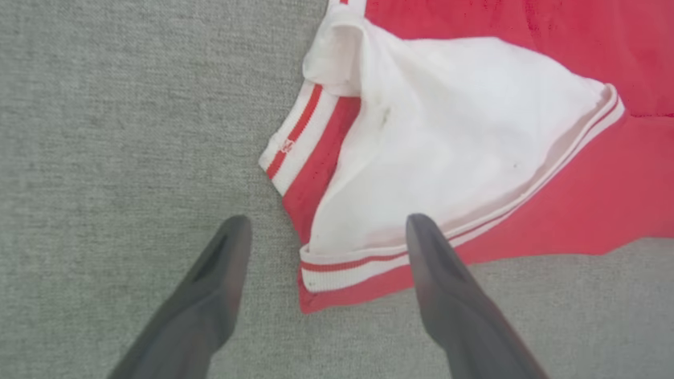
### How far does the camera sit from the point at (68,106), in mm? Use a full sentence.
From the viewpoint of this photo, the point at (68,106) is 137 millimetres away.

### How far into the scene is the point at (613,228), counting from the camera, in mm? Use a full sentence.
Measured from the camera, the point at (613,228) is 219 millimetres away.

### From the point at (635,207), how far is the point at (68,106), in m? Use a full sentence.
The actual distance between the point at (635,207) and the point at (68,106) is close to 0.280 metres.

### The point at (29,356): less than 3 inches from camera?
No

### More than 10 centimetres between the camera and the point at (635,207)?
Yes

